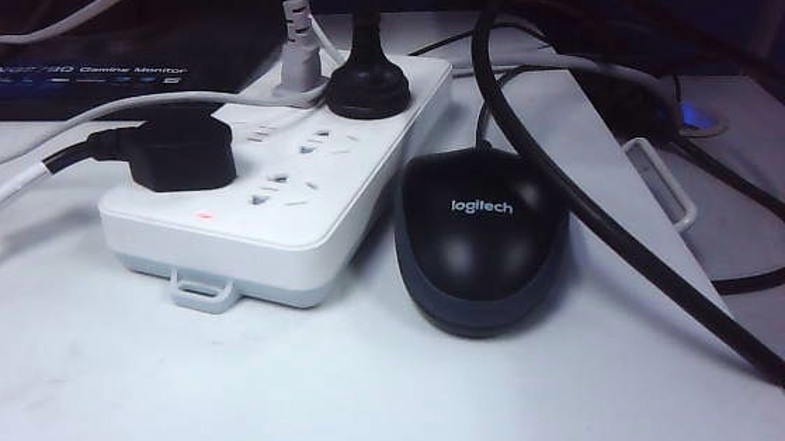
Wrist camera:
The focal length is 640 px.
- Planning a pinch grasp on the black mouse located at x=479, y=243: how wide is it (centimeters)?
- 5.5 centimetres
- Could you figure out which of the black mouse located at x=479, y=243 and the power strip located at x=287, y=188 is farther away?
- the power strip
